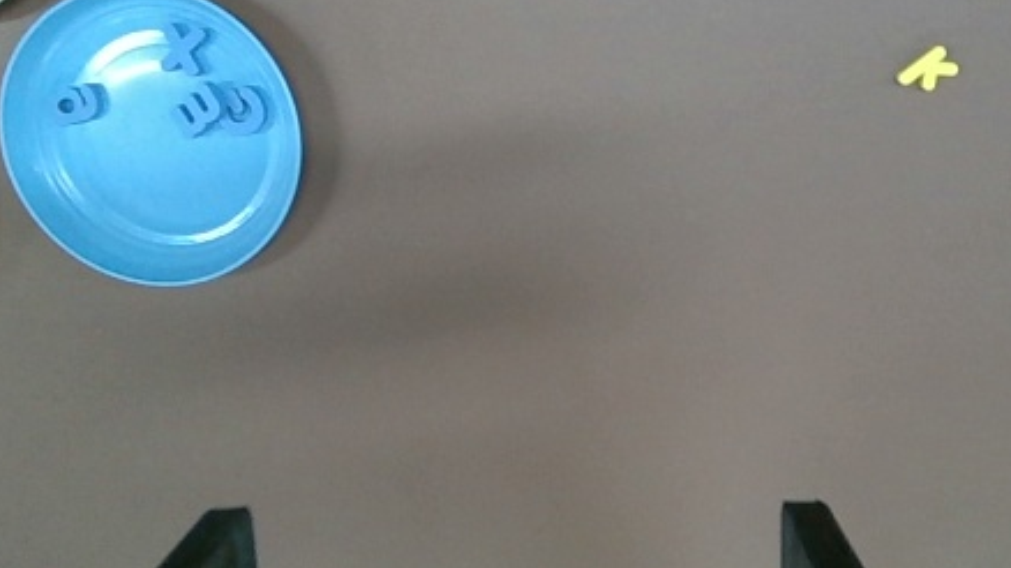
What's the minimum gripper opening that fits around the round blue plastic plate at (151, 137)? -> about 0.197 m
